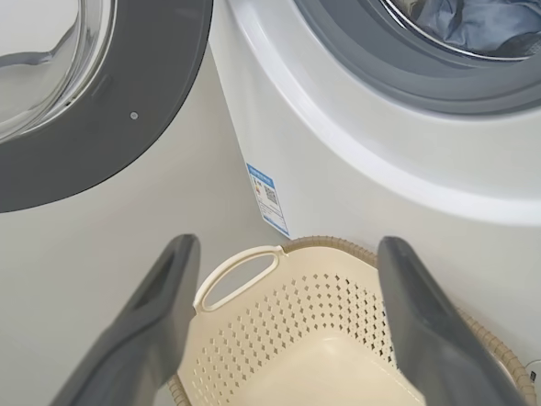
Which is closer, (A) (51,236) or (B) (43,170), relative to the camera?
(B) (43,170)

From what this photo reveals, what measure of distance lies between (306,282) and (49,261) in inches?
19.22

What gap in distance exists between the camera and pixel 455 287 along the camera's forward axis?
1.342 feet

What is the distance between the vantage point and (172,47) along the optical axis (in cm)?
44.6

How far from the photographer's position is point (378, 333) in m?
0.499

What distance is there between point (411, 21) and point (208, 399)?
42.3cm

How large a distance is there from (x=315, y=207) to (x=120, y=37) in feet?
0.918

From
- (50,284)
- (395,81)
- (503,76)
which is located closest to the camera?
(503,76)

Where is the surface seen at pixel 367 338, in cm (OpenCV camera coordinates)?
(11.2, 15.8, 52.1)

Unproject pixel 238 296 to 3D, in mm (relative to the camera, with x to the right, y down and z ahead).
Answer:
(-36, 100, 484)

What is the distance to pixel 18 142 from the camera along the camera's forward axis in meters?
0.442

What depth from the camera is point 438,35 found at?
1.352 feet

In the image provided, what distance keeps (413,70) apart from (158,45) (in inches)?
9.51

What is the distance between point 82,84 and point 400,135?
29.9 centimetres

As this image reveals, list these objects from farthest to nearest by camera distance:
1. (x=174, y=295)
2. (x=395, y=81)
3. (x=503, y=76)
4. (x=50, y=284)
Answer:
(x=50, y=284) → (x=395, y=81) → (x=503, y=76) → (x=174, y=295)

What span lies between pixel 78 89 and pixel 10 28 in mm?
74

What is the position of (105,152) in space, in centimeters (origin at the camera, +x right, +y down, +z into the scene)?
(-17.6, -5.3, 48.1)

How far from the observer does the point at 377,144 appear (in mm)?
421

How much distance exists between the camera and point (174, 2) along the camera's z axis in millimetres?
426

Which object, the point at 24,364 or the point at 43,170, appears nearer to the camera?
the point at 43,170

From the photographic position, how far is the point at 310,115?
46.4cm

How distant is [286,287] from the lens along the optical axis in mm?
517

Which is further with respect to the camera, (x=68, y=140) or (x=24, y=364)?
(x=24, y=364)
